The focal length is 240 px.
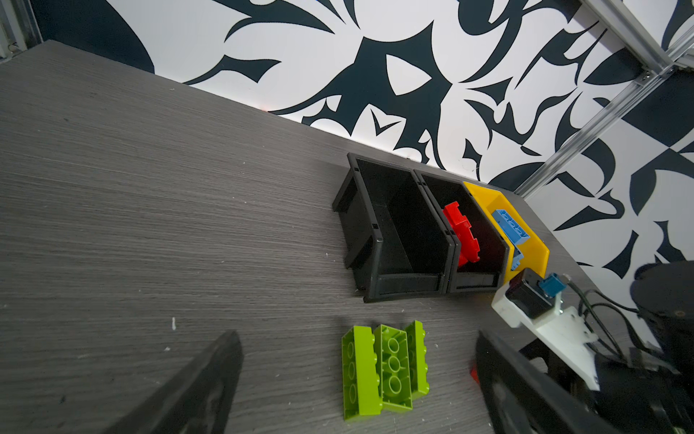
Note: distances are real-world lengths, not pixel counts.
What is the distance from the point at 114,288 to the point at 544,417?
28.0 centimetres

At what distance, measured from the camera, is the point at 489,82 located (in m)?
0.593

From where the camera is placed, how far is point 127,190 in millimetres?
256

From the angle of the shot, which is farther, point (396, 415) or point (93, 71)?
point (93, 71)

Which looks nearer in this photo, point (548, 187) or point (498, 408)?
point (498, 408)

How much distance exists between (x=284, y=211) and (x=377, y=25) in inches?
15.06

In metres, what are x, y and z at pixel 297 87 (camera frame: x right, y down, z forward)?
(-0.116, -0.236, 0.504)

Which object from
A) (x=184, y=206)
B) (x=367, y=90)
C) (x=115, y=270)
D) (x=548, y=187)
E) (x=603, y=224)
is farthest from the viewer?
(x=548, y=187)

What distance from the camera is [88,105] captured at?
0.305m

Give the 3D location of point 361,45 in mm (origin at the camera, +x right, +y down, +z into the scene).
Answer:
(15, -302, 478)

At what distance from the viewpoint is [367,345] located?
0.225m

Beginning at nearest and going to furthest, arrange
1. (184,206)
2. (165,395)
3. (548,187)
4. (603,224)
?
1. (165,395)
2. (184,206)
3. (603,224)
4. (548,187)

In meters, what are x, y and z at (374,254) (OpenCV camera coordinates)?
(0.022, 0.045, 0.253)

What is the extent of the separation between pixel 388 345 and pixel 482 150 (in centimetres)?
68.0

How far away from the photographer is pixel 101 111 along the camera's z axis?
1.006ft

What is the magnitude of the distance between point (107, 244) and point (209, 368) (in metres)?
0.223

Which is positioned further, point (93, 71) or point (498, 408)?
point (93, 71)

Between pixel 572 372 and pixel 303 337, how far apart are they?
0.800 feet

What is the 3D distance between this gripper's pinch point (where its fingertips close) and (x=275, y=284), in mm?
185

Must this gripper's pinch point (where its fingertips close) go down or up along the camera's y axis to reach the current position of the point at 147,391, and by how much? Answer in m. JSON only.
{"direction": "down", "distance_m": 0.069}

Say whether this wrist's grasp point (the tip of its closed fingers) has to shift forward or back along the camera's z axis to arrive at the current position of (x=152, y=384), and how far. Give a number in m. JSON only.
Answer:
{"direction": "forward", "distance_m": 0.077}

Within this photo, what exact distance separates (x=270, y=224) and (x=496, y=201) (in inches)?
17.31

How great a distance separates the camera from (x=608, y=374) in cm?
20.2

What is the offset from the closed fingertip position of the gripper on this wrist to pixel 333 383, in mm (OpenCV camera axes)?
(-19, 100, 127)

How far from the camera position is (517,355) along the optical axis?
0.077 metres

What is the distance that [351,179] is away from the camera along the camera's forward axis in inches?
12.70

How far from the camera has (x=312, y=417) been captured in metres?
0.199
